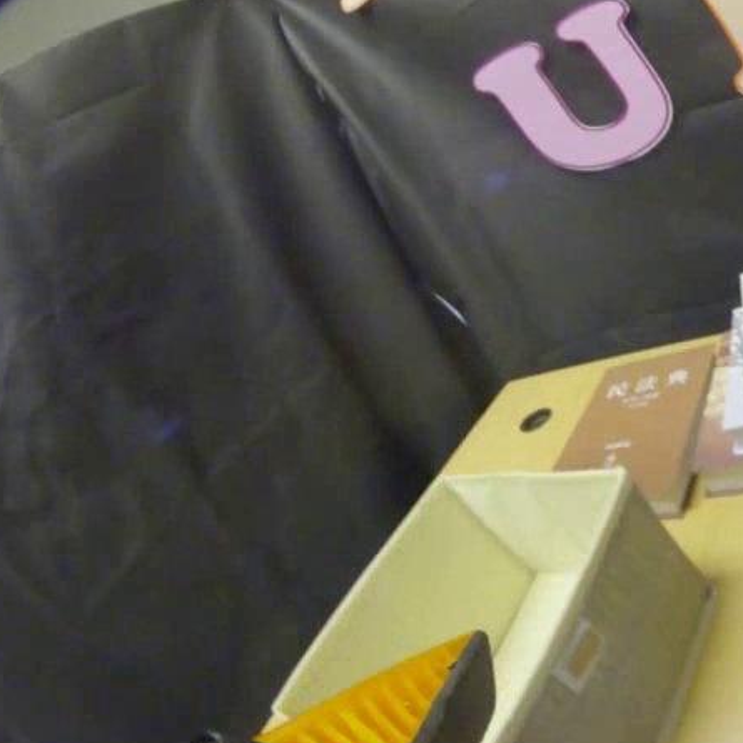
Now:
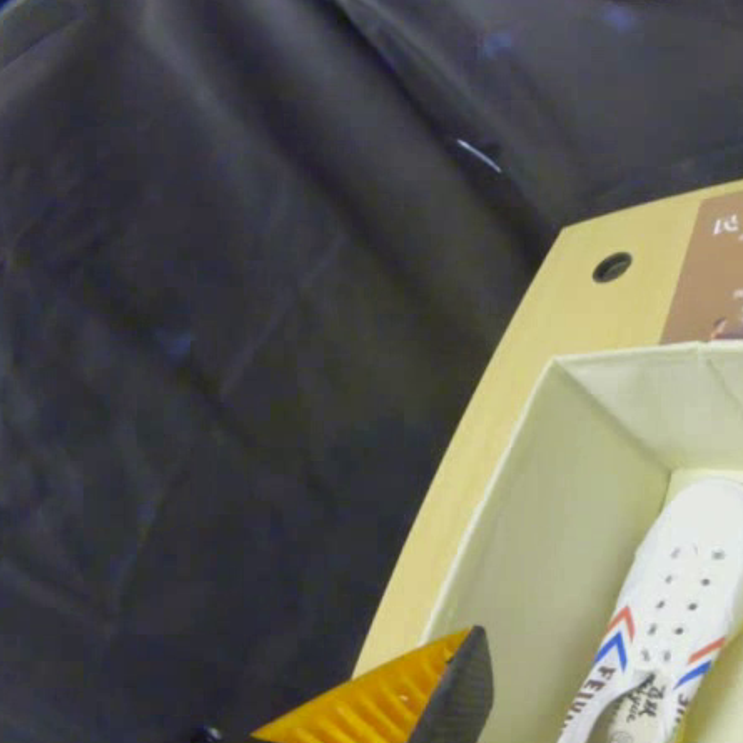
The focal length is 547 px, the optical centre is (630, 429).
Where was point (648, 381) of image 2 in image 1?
[501, 499]
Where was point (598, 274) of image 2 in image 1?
[524, 425]
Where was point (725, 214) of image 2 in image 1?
[619, 381]
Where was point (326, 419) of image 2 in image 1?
[290, 514]
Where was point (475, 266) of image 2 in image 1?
[433, 404]
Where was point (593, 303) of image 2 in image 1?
[512, 447]
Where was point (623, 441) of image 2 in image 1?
[487, 545]
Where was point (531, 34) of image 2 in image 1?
[499, 205]
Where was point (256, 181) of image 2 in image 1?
[264, 303]
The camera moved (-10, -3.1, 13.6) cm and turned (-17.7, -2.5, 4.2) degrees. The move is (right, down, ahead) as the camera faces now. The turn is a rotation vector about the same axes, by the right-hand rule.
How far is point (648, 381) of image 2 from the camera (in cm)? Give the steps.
Match in image 1: (501, 499)
Lens distortion: too large to triangulate
Estimated depth ≈ 29.6 cm
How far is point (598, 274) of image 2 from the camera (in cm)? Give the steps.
Match in image 1: (524, 425)
Lens distortion: too large to triangulate
Estimated depth ≈ 68.0 cm
